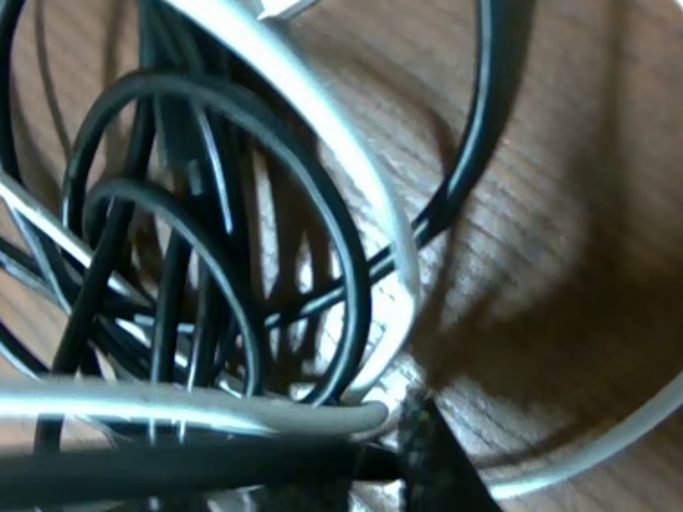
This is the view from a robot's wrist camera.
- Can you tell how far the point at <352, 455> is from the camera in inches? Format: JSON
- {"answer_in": 3.4}
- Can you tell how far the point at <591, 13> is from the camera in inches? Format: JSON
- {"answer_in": 3.4}
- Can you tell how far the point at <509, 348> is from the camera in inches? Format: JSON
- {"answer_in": 4.0}
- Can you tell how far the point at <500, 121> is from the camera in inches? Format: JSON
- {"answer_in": 3.8}
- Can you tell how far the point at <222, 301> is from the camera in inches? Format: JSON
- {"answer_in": 4.3}
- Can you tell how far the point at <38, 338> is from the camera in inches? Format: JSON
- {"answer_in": 6.0}
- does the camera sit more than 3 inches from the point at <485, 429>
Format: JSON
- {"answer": true}
